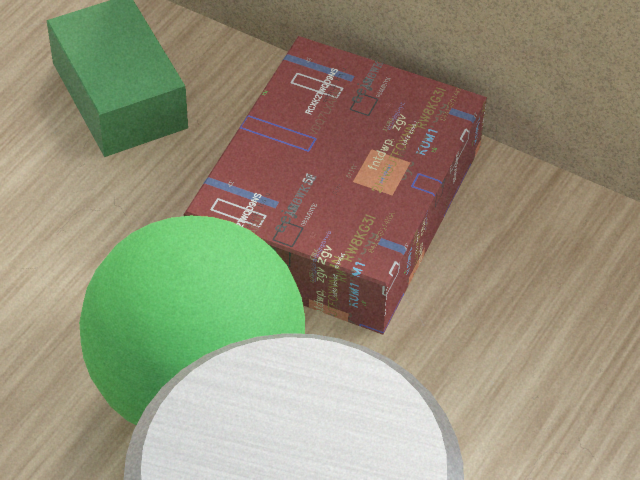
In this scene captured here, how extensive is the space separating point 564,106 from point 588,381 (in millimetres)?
91

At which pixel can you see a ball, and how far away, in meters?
[179,304], 0.454 meters

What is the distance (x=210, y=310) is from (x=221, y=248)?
0.064 ft

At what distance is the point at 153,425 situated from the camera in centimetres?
37.3

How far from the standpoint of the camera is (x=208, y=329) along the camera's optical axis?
0.454m

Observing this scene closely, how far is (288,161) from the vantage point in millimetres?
533

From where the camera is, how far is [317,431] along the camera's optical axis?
37.2 centimetres

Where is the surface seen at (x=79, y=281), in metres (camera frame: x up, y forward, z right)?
(-0.013, 0.535, -0.075)

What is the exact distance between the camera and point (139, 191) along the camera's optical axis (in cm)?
55.8

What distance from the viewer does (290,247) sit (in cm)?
51.1

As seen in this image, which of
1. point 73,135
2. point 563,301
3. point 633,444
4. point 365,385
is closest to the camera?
point 365,385

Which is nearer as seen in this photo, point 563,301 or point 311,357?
point 311,357

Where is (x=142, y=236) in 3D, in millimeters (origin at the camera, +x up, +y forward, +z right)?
(1, 472, -49)

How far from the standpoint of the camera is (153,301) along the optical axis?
0.455 metres

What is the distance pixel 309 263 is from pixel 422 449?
0.149 metres

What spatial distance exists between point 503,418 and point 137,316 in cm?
11.9

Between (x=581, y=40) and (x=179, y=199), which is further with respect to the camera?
(x=179, y=199)

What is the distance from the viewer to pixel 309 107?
0.547m
